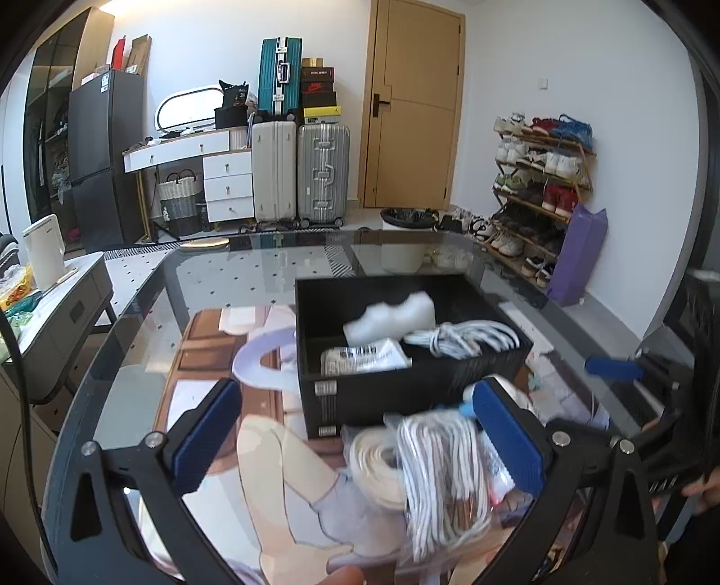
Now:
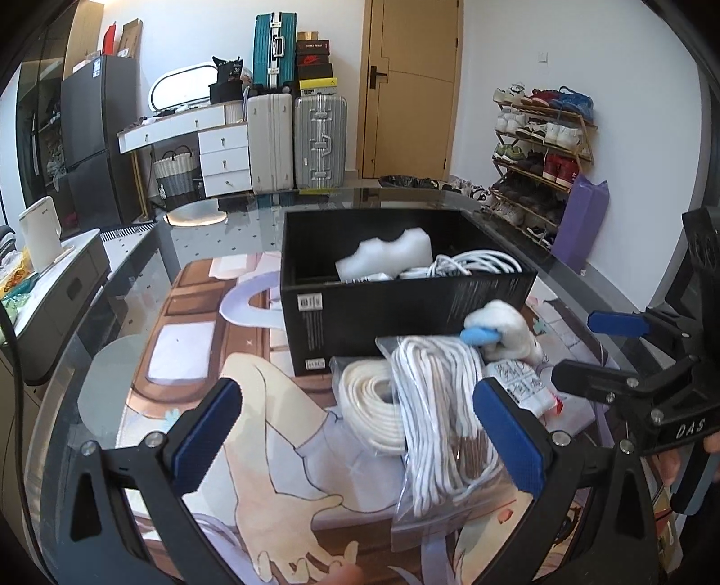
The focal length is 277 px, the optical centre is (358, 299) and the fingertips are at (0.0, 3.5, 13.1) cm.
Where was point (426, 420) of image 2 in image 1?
[426, 488]
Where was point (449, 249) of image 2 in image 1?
[451, 309]
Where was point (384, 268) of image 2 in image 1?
[390, 332]
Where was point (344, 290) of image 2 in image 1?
[356, 379]
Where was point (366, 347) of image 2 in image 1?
[373, 416]
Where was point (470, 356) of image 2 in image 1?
[466, 428]
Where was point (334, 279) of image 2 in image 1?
[343, 345]
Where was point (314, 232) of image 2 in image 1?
[323, 297]
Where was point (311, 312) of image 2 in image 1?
[326, 396]
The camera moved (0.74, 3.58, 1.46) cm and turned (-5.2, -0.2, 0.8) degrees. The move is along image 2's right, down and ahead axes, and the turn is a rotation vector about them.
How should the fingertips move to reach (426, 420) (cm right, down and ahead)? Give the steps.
In image 1: (426, 488)
Lens distortion: too large to triangulate
Depth ≈ 11.7 cm
Right of the camera ≈ 3.1 cm
Down from the camera ≈ 5.6 cm
Offset = (right, down, depth) − fingertips = (3.1, 5.6, 11.7) − (0.0, 3.5, 13.1) = (3.1, 2.1, -1.4) cm
Would closing now pinch that exact spot? maybe
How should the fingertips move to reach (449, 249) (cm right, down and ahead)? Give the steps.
In image 1: (451, 309)
Lens distortion: too large to triangulate
Depth ≈ 27.7 cm
Right of the camera ≈ 9.5 cm
Down from the camera ≈ -5.2 cm
Offset = (right, down, depth) − fingertips = (9.5, -5.2, 27.7) − (0.0, 3.5, 13.1) = (9.5, -8.7, 14.6) cm
Would closing now pinch that exact spot? no
